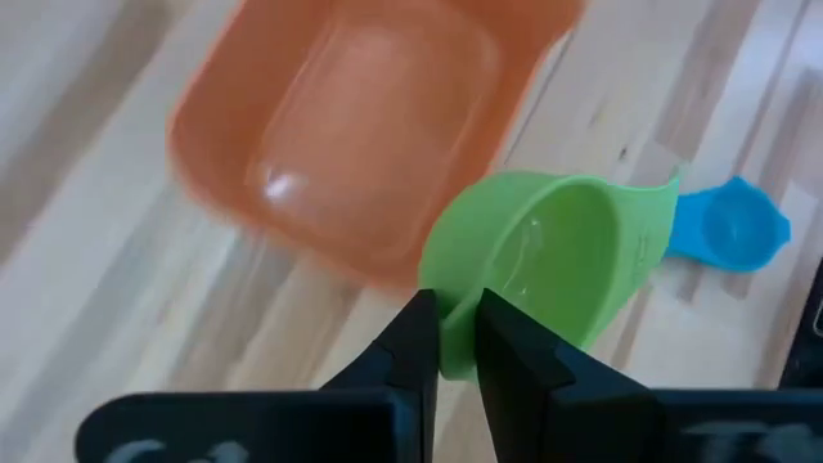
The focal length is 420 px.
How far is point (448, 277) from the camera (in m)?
0.106
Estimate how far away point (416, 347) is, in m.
0.072
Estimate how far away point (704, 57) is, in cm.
34.2
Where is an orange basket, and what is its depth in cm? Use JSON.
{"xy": [347, 111], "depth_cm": 25.8}
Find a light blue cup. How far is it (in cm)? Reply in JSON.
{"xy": [733, 229], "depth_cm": 30.5}
